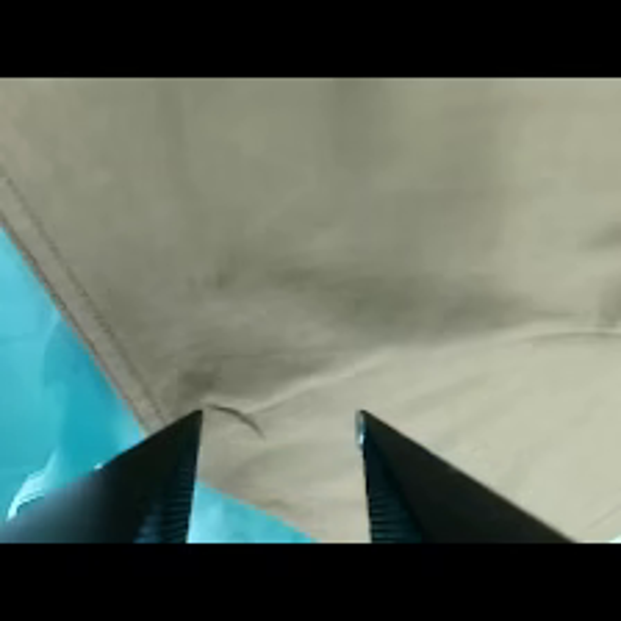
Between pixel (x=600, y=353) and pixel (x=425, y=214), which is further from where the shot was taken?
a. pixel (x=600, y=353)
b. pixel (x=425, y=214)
a

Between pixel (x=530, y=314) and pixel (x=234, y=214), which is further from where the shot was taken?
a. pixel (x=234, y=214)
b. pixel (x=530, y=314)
b

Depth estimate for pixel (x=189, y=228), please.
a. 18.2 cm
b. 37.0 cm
a

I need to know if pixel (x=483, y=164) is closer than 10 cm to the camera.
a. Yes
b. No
b

